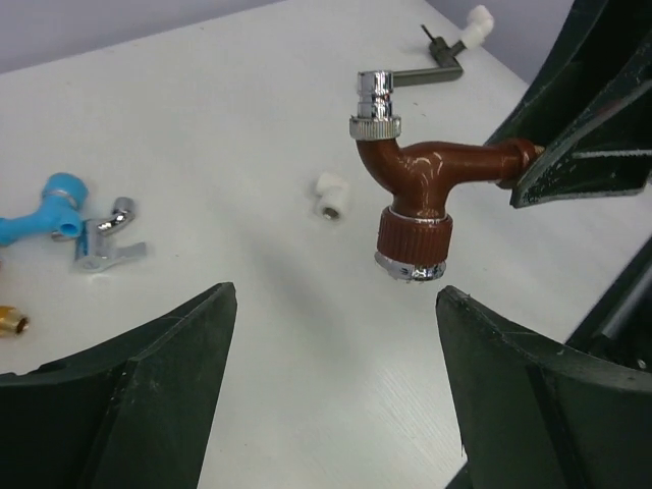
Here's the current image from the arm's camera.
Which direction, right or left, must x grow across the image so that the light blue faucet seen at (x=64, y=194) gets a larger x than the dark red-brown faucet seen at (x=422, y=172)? left
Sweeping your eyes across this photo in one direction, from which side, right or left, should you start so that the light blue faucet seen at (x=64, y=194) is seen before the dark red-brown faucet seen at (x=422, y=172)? left
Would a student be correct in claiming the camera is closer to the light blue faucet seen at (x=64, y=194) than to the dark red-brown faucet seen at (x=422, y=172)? no
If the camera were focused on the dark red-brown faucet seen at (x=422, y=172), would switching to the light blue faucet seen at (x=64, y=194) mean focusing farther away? yes
